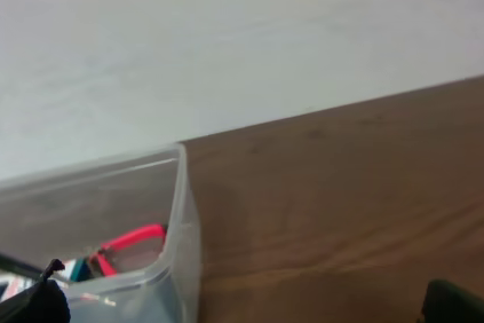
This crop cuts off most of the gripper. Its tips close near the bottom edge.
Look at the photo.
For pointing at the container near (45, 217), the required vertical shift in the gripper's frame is down.
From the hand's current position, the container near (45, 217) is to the left.
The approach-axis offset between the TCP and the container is 28cm.
